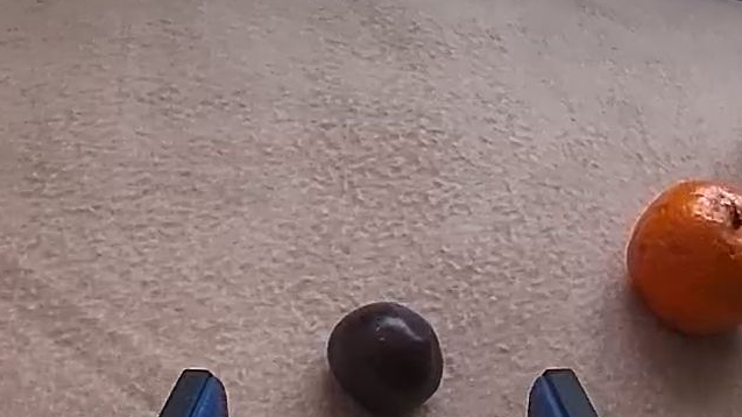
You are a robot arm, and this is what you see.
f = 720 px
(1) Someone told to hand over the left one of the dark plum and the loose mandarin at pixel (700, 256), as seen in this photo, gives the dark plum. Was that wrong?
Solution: no
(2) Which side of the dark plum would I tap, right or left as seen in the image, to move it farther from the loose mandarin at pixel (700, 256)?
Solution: right
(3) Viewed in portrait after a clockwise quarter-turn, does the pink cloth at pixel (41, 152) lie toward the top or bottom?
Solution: top
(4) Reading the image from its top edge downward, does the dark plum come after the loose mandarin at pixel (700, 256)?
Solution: yes
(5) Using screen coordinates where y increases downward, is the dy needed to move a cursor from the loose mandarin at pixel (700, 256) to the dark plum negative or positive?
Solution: positive
